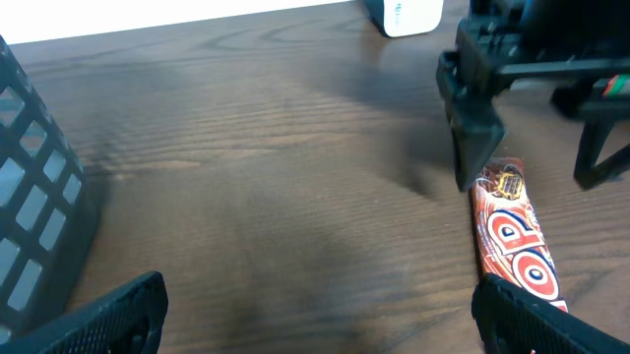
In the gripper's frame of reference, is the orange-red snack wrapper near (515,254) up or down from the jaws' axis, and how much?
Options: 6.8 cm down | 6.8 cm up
6.8 cm down
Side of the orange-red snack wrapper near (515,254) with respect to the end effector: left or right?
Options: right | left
right
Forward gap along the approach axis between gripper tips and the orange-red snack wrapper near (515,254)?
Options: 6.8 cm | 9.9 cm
9.9 cm
